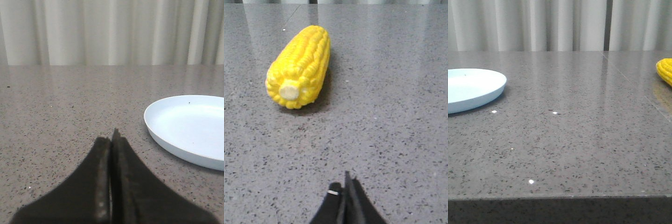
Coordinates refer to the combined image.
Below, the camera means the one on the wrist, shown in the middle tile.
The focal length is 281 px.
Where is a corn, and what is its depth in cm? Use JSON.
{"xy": [300, 65], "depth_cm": 23.9}
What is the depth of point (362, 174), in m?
0.196
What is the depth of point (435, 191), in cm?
18.3
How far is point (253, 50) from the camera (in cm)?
40.0
